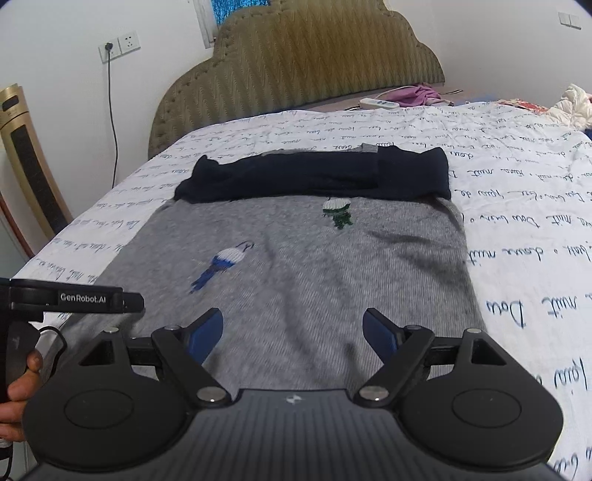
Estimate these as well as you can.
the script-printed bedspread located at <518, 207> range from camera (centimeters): 26.4
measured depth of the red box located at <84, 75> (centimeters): not in frame
